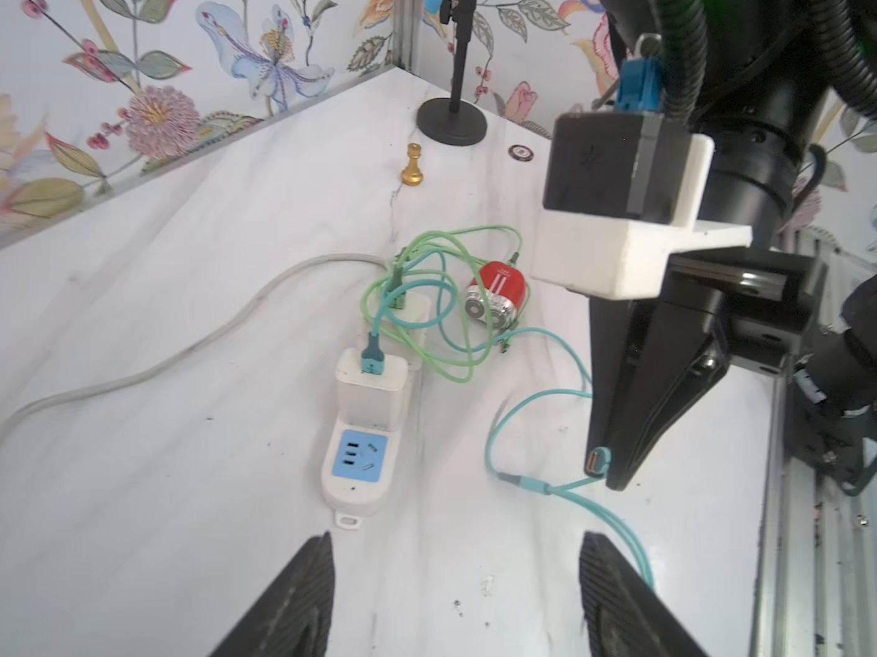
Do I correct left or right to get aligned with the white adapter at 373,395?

Left, judging by the image.

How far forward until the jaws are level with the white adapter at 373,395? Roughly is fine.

About 0.17m, forward only.

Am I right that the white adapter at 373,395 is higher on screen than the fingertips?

Yes.

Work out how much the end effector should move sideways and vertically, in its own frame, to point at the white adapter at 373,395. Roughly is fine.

You'd move 0.06m left and 0.08m down.

